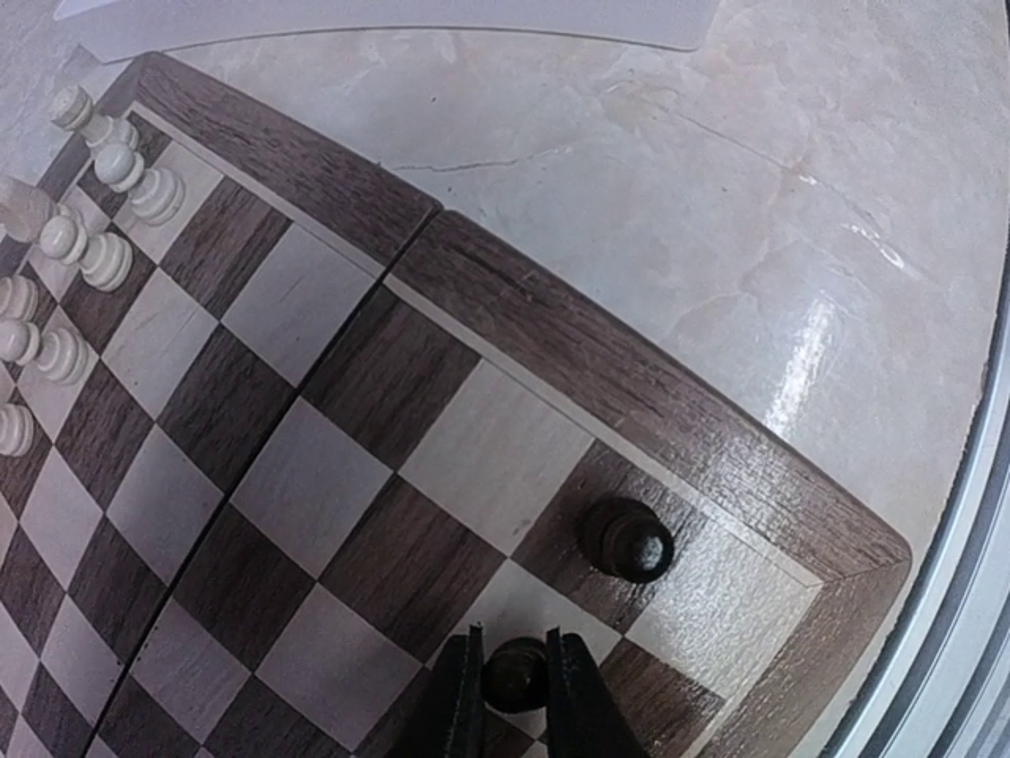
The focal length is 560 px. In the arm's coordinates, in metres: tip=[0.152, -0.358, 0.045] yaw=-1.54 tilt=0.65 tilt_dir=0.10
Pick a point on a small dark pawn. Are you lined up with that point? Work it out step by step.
Small dark pawn: pixel (625, 540)
Going straight down, the gripper lands at: (513, 655)
Offset right in the picture: about 0.020 m
Offset up in the picture: about 0.022 m
Picture right, in the arm's axes = (cos(yaw), sin(yaw)) = (cos(-1.54), sin(-1.54)) = (0.031, -1.000)
Picture up, in the arm's axes = (-sin(yaw), cos(yaw)) = (1.000, 0.031)
Move = offset right * picture right + offset up * picture up = 0.020 * (0.031, -1.000) + 0.022 * (1.000, 0.031) = (0.023, -0.019) m
New position = tip + move = (0.152, -0.358) + (0.023, -0.019) = (0.175, -0.377) m
Distance to move = sqrt(0.023^2 + (-0.019)^2) = 0.030 m
Lined up (within 0.02 m)? 0.030 >= 0.02, so no
